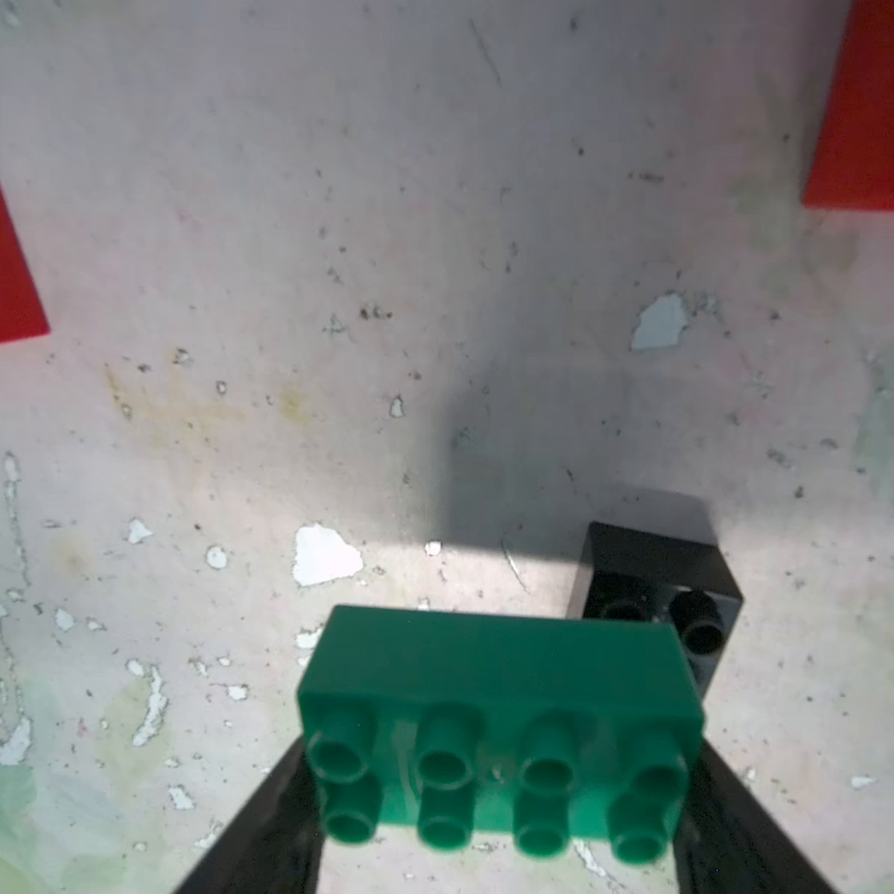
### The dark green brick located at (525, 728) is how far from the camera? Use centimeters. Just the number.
7.9

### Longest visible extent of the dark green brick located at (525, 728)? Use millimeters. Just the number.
62

